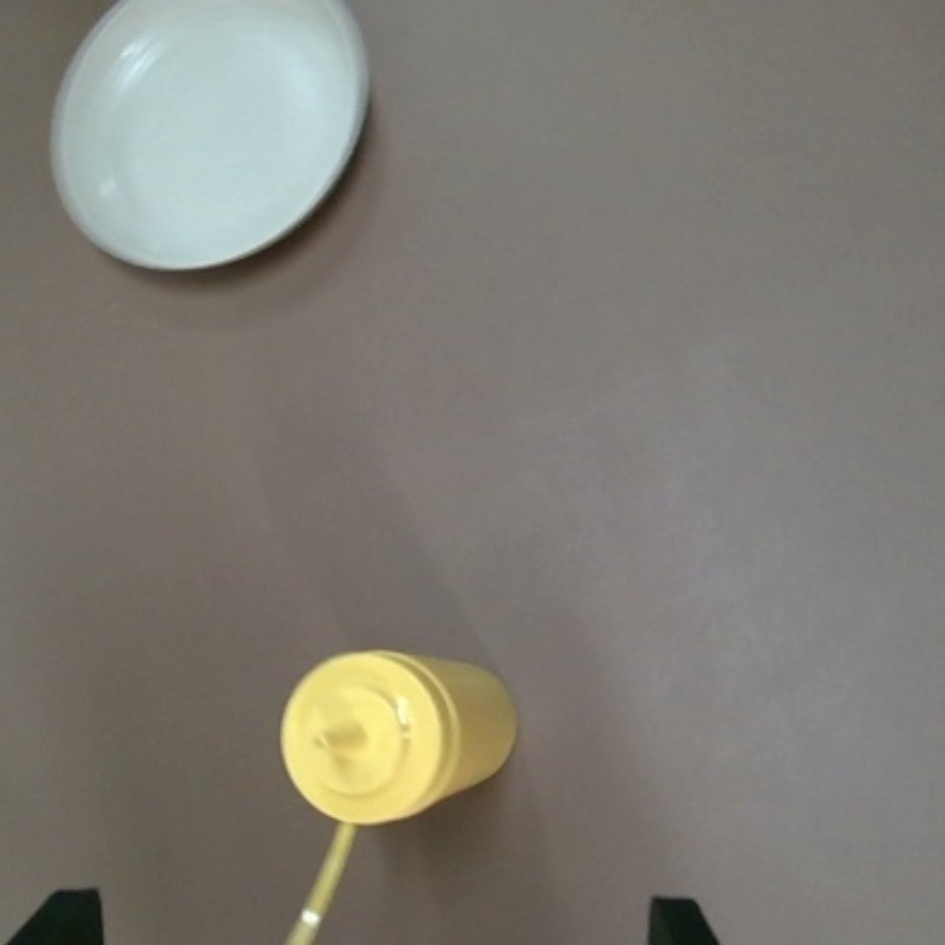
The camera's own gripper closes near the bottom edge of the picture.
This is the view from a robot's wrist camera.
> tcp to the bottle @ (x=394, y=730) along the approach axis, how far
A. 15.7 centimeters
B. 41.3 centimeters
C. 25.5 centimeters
A
